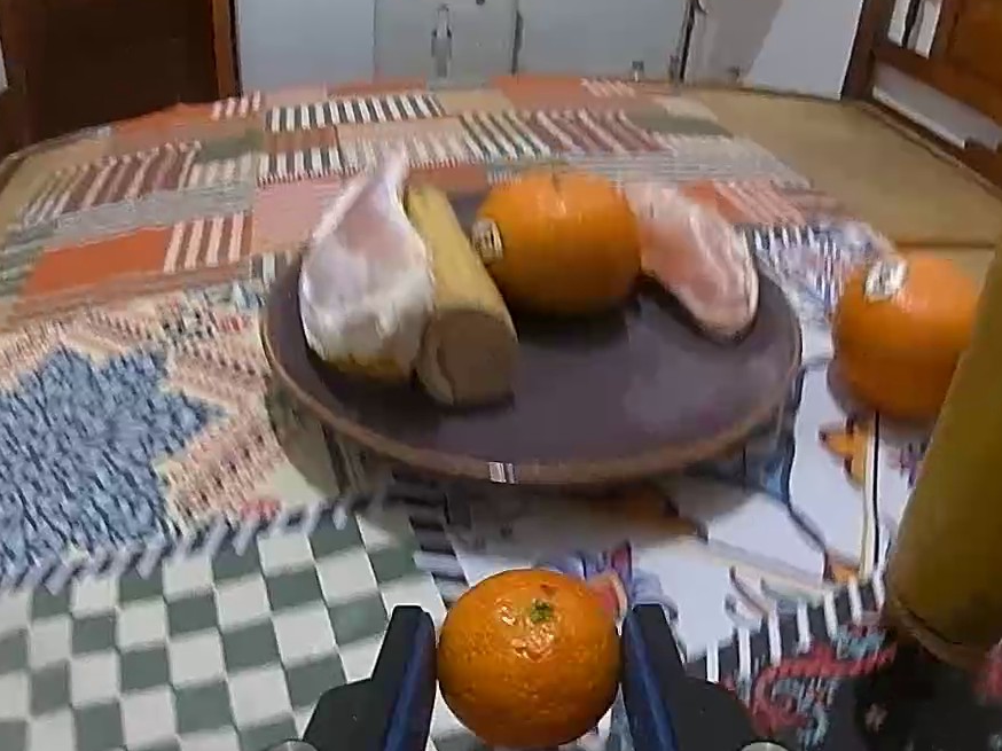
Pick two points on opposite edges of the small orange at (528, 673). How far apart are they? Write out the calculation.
Physical size ≈ 3.1 cm
Opposite edges: (528, 569), (528, 748)
Size in the image = 748 - 569 = 179 px
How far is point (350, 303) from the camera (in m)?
0.201
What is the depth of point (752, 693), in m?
0.162
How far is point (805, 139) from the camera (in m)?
1.151
